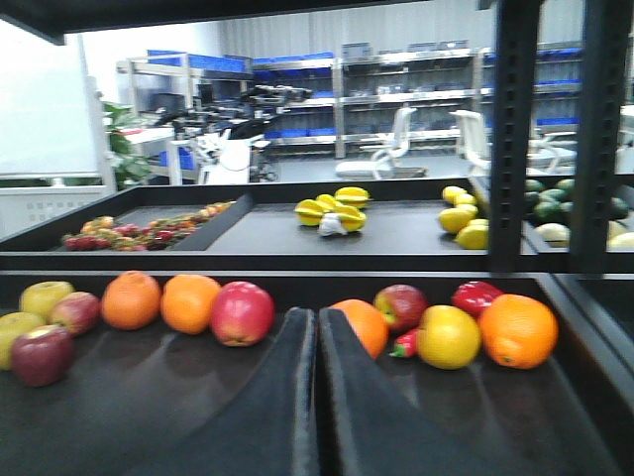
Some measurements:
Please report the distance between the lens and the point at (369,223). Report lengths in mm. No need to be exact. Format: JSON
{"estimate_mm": 1354}

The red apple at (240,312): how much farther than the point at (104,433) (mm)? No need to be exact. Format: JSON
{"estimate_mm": 140}

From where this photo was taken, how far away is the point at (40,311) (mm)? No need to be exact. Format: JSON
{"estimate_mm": 809}

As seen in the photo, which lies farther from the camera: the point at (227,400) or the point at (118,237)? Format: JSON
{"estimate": "point at (118,237)"}

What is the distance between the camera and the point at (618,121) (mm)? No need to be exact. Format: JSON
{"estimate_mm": 701}

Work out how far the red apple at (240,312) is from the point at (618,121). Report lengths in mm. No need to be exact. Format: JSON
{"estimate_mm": 604}

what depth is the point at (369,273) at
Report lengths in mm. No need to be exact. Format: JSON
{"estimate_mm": 829}

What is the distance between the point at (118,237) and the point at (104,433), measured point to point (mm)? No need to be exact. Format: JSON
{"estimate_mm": 793}

